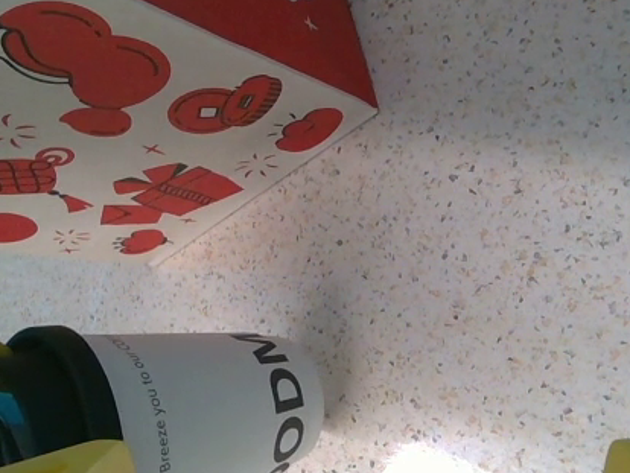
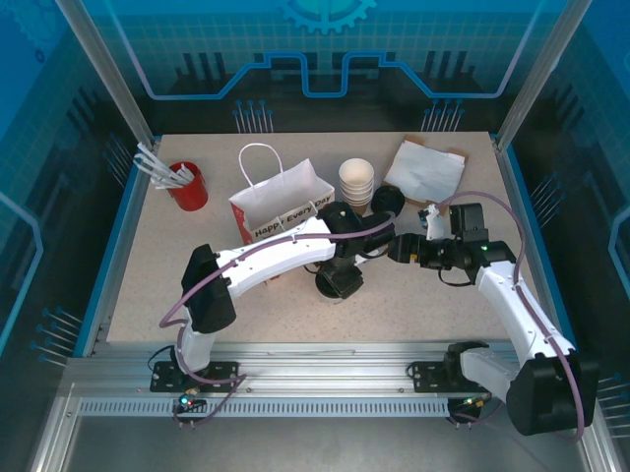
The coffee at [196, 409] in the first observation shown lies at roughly 209 mm from the camera.
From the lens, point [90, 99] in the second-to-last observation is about 244 mm away.
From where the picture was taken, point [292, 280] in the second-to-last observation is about 324 mm away.
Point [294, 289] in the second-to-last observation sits 324 mm from the camera.
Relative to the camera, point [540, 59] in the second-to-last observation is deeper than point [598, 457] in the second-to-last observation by 32 mm.
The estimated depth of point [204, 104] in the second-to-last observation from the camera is 262 mm.
